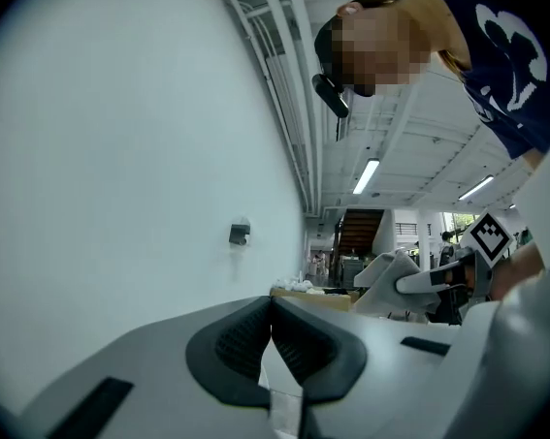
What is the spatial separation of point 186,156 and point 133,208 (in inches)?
11.89

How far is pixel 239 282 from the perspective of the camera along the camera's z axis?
35.57 inches

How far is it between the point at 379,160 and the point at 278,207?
7.200 feet

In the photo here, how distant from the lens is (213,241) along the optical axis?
688 millimetres

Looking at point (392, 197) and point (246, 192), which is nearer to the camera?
point (246, 192)

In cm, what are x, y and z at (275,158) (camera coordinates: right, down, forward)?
(0.3, -70.9, 163.3)

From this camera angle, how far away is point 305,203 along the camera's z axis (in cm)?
413.0

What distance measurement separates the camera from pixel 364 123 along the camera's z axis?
1821mm

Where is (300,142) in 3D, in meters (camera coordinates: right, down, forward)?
(0.386, -1.166, 2.084)

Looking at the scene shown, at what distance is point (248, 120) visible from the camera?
1.007 m

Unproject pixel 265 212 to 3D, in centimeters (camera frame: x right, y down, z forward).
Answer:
(-9.1, -6.4, 136.6)

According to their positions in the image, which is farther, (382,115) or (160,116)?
(382,115)

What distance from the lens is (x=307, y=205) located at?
13.932 feet

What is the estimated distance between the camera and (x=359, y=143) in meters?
2.213

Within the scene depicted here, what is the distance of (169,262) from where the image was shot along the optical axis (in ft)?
1.445

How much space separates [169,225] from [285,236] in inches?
68.60

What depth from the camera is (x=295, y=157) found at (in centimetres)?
223.3

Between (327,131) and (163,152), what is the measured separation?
206.5cm

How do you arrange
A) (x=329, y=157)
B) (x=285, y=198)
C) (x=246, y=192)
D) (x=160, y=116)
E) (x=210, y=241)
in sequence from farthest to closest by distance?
(x=329, y=157) > (x=285, y=198) > (x=246, y=192) > (x=210, y=241) > (x=160, y=116)

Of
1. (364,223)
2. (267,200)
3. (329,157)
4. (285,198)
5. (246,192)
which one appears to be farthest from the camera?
(364,223)

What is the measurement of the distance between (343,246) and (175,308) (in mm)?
5023

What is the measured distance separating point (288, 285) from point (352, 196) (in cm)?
339.0

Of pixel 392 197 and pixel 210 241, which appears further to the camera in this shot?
pixel 392 197
